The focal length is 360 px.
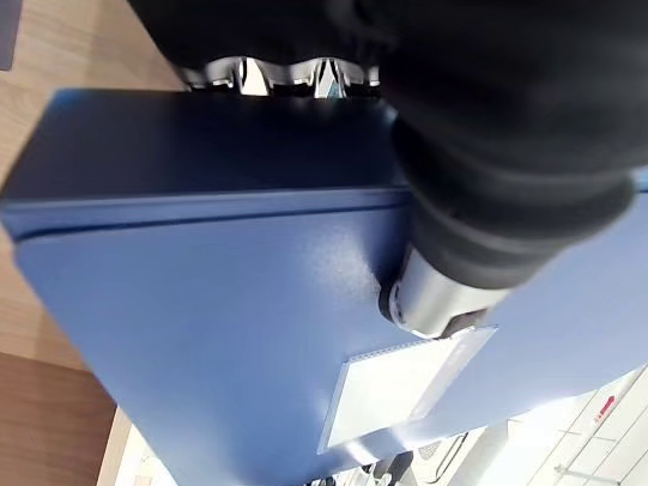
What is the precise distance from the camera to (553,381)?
0.697ft

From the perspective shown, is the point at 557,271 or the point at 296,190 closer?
the point at 296,190

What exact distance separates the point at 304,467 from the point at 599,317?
0.185m

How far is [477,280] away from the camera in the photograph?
67 mm

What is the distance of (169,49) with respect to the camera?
0.243 feet

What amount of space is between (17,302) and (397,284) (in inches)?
31.01

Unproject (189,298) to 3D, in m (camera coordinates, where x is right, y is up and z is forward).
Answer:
(-0.033, -0.014, 0.091)

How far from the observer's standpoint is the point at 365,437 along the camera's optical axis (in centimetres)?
21.3

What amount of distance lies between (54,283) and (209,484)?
6.99 inches

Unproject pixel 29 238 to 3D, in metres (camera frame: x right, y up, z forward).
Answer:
(-0.052, 0.001, 0.068)

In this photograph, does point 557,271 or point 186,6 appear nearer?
point 186,6

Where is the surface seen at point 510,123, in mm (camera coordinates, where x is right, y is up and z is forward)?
(23, 15, 44)

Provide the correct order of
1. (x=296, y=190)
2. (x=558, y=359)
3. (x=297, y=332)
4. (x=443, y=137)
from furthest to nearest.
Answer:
(x=558, y=359) > (x=297, y=332) > (x=296, y=190) > (x=443, y=137)

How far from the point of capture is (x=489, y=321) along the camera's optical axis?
0.464 ft

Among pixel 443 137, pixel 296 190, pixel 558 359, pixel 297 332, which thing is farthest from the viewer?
pixel 558 359

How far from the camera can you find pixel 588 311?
0.154 metres

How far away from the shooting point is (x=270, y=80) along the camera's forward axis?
9.0 cm

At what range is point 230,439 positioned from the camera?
16.9 cm

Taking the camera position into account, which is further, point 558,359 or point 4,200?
point 558,359

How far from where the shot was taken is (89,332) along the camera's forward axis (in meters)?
0.092

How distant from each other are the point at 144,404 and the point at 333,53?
12.1 cm

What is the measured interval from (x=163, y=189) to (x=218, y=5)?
33 mm

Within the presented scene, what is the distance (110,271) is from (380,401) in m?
0.141
